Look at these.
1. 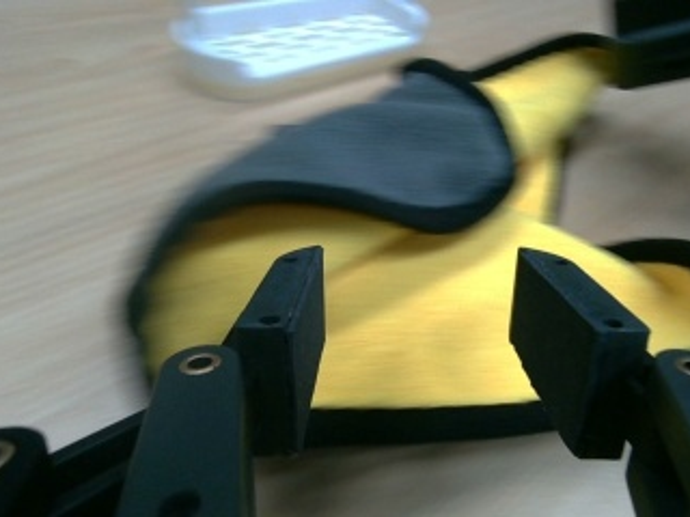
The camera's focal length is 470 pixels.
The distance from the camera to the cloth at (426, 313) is 17 cm.
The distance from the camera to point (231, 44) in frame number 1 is 29 cm.
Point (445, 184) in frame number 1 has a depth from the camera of 16 cm.
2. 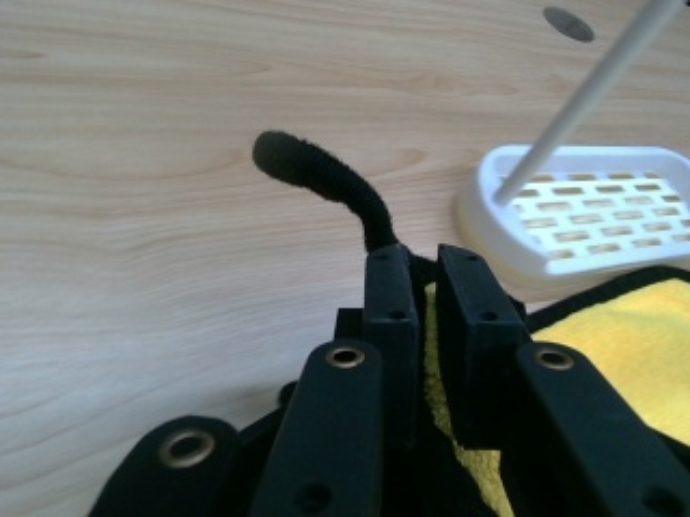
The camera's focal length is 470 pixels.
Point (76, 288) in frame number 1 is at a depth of 18 cm.
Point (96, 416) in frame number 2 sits 14 cm from the camera.
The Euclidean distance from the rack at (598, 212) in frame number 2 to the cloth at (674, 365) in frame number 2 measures 8 cm.
